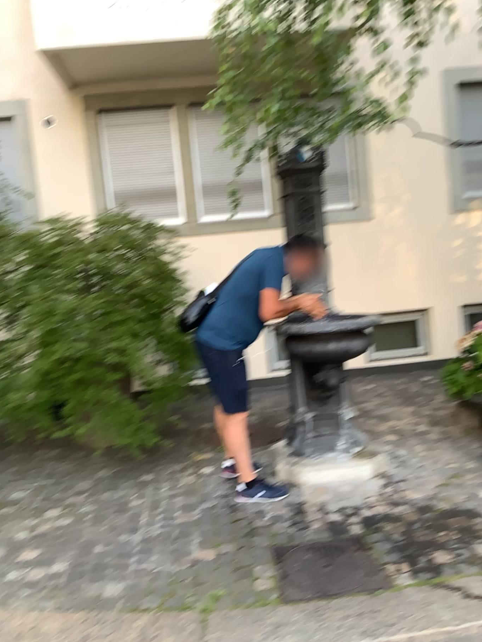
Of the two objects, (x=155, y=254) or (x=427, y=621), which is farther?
(x=155, y=254)

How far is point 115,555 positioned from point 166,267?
7.08 ft

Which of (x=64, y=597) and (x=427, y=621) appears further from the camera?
(x=64, y=597)

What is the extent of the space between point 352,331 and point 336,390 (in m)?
0.55

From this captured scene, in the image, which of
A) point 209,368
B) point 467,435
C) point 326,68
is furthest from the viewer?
point 467,435

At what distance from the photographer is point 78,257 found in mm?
3975

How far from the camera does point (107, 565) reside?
2795 millimetres

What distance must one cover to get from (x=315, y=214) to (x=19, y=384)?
2356mm

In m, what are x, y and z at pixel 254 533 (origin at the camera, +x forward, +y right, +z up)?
(3.00, 0.07, -1.12)

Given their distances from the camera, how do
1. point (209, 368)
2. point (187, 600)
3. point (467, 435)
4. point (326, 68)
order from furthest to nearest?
point (467, 435), point (209, 368), point (326, 68), point (187, 600)

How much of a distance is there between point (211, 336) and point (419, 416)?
84.7 inches

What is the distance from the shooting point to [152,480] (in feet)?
12.5

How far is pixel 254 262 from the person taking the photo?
3.15 meters

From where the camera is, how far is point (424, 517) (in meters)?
2.99

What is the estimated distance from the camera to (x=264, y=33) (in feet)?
9.69

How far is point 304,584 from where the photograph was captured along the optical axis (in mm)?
2503

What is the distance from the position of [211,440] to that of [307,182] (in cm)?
214

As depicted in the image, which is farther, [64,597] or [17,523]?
[17,523]

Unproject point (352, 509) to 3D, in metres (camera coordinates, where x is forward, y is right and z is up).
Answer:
(3.15, 0.62, -1.04)

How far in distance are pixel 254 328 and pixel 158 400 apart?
1.30m

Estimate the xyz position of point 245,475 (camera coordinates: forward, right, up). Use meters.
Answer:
(3.40, 0.03, -0.92)

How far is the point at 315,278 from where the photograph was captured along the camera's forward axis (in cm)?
360

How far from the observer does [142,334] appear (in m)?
4.16
